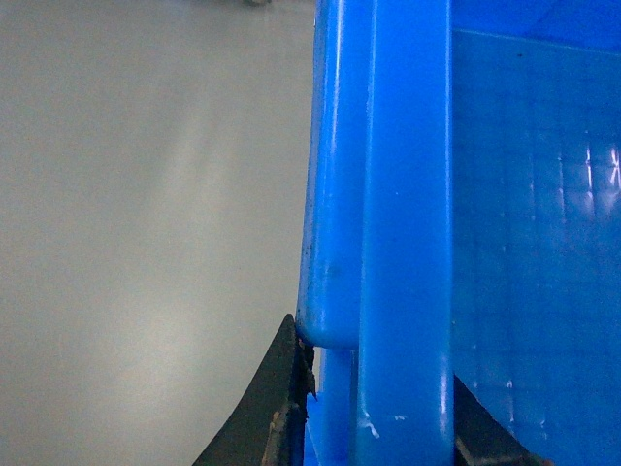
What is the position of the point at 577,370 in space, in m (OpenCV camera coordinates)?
(0.154, 0.077, 0.232)

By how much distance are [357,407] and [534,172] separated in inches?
9.45

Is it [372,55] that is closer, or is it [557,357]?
[372,55]

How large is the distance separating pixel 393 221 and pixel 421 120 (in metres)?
0.02

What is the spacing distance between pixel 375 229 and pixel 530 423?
0.721 ft

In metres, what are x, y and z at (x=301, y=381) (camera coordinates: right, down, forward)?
(-0.004, 0.027, 0.077)

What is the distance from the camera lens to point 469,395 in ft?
0.23

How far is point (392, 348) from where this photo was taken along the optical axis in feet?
0.20

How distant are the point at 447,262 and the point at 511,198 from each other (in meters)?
0.21

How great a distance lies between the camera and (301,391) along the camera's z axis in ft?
0.24

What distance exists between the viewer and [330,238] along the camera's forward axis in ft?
0.23

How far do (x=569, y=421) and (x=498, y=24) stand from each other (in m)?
0.25

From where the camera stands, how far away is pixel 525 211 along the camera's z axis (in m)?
0.24

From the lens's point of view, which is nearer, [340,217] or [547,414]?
[340,217]

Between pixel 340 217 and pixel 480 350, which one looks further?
pixel 480 350

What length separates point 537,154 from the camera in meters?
0.25

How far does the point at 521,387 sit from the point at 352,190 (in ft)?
0.69

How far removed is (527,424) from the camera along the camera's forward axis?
8.74 inches

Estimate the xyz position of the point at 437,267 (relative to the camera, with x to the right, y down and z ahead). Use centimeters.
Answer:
(1.9, 0.4, 6.5)

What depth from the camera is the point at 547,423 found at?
22.4 cm

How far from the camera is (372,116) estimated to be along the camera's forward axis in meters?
0.07
